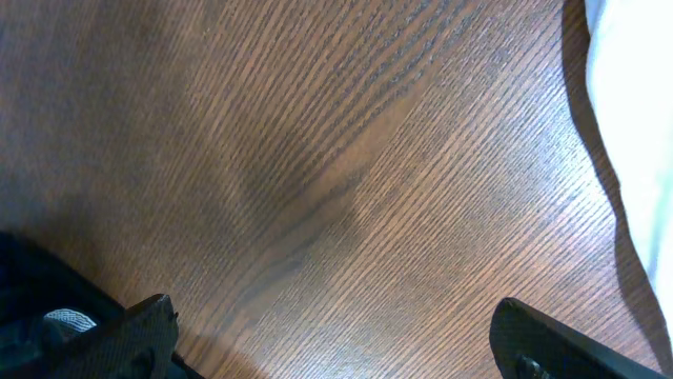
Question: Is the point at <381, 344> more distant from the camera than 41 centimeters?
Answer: no

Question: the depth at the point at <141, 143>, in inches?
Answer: 6.4

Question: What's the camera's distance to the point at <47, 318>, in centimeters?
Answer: 19.2

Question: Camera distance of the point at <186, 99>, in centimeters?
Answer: 15.2

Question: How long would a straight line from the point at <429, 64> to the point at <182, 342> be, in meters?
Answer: 0.192

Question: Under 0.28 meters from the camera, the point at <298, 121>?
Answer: yes

